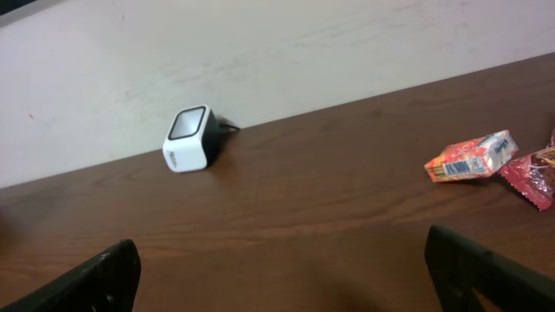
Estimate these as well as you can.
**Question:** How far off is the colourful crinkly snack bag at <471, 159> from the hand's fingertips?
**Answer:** 0.277 meters

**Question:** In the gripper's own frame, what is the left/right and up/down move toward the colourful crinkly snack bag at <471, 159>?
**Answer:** Right 0.199 meters; down 0.052 meters

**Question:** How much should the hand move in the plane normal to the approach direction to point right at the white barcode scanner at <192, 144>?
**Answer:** Left 0.149 meters; down 0.118 meters

